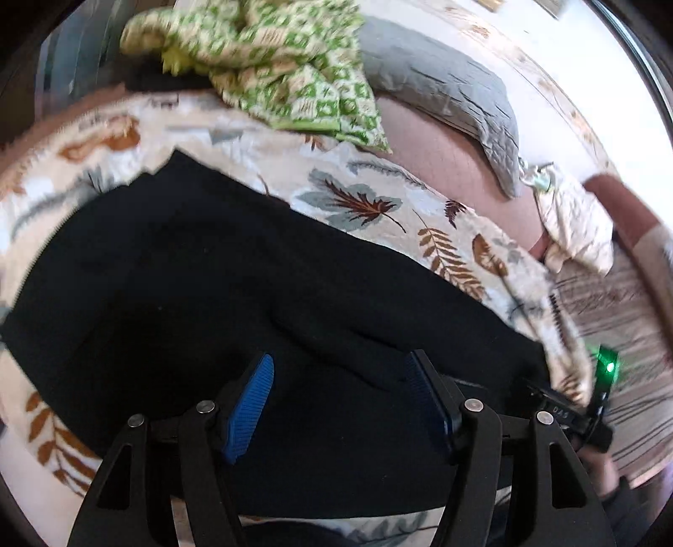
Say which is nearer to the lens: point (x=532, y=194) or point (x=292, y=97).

point (x=292, y=97)

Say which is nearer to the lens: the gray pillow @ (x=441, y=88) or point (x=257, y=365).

point (x=257, y=365)

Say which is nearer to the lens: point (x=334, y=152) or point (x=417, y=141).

point (x=334, y=152)

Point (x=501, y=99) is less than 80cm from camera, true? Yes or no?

yes

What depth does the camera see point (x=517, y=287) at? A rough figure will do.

45cm

